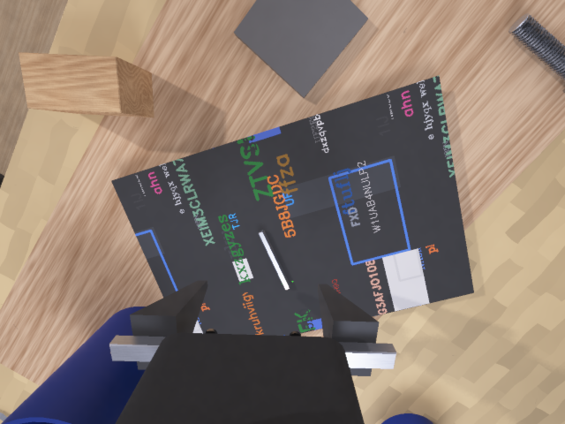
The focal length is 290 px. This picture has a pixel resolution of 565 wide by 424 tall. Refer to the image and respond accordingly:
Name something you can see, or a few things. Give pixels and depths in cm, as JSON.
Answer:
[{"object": "bolt", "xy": [540, 43], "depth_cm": 17.1}, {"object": "tile", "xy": [300, 36], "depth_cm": 18.1}, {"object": "book", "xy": [316, 213], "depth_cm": 20.4}, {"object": "mug", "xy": [86, 382], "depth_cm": 16.8}, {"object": "block", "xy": [86, 85], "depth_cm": 16.2}]

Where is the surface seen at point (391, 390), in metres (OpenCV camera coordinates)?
(0.097, 0.160, 0.255)

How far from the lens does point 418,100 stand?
0.182m

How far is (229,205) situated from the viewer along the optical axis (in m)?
0.205

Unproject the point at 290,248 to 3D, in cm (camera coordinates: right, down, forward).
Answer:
(0.6, 2.7, 21.1)

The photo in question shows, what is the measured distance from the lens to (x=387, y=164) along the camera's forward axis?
7.60 inches

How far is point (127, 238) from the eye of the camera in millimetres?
229

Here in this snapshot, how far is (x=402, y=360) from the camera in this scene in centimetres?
24.7

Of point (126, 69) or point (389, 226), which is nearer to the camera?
point (126, 69)

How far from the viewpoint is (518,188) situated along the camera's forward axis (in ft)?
0.676

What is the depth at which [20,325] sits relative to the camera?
0.833 feet

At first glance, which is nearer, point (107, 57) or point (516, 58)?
point (107, 57)

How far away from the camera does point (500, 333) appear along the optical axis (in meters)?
0.236

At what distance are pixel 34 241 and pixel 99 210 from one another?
65 mm

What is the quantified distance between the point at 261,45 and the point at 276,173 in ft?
0.270

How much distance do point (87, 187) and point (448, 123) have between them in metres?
0.269

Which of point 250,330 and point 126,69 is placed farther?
point 250,330

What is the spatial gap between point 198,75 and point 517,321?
31.2 cm
